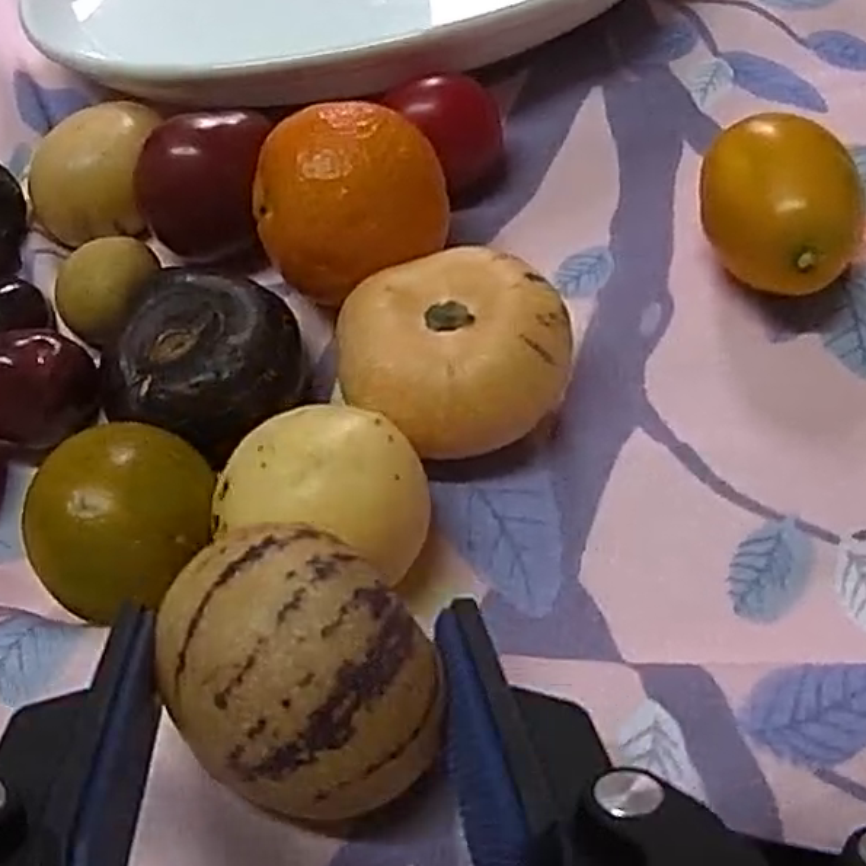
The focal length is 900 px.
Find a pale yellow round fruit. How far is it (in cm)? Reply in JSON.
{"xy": [325, 492], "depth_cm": 13.9}
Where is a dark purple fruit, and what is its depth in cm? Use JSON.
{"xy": [208, 361], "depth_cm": 18.2}
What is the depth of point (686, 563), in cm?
14.8
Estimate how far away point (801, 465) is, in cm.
15.1
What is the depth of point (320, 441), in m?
0.144
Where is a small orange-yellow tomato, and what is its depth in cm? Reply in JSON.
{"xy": [779, 204], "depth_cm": 15.6}
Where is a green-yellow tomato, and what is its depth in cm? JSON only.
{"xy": [117, 521], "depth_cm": 15.2}
